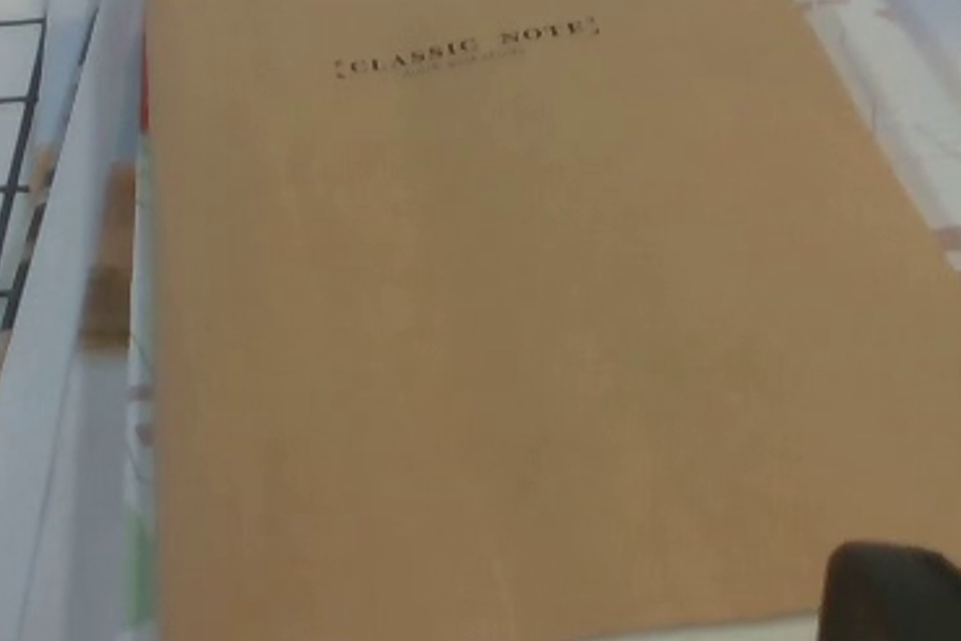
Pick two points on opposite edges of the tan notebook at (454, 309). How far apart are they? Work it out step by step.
Real size ≈ 13.9 cm
Edges: (157, 347), (935, 250)
Apparent size = √((935 - 157)² + (347 - 250)²) = 784 px
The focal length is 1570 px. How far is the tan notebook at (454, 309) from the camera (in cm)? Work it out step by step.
Depth = focal length · real size / apparent size = 1570 · 13.9 / 784 = 27.8 cm
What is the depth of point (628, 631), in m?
0.224
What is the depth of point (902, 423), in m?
0.250
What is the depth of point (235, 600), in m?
0.233
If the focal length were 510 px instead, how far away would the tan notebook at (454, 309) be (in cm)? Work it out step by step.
Depth = focal length · real size / apparent size = 510 · 13.9 / 784 = 9.0 cm
